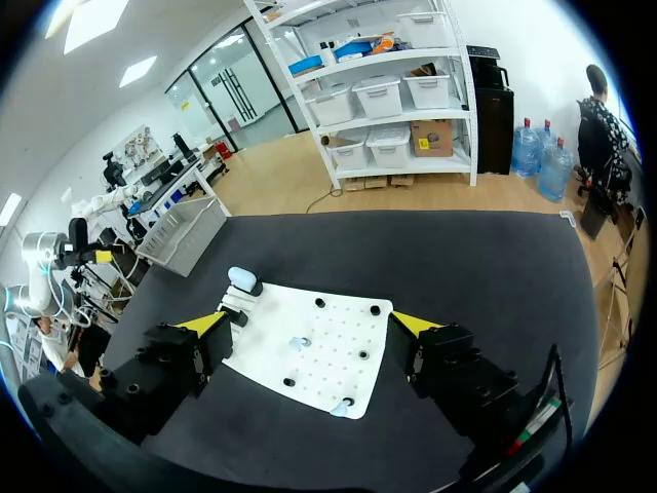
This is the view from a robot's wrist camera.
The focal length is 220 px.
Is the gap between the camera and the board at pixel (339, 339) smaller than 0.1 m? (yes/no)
No.
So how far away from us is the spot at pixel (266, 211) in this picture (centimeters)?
It's 205.8 cm away.
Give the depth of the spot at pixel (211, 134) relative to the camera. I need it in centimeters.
The depth is 405.7 cm.
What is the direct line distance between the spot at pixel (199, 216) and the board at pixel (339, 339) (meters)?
The distance is about 0.458 m.
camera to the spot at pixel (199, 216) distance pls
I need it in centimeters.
50.8 cm.
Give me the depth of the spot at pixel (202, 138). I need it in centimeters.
Somewhere near 418.8 cm.
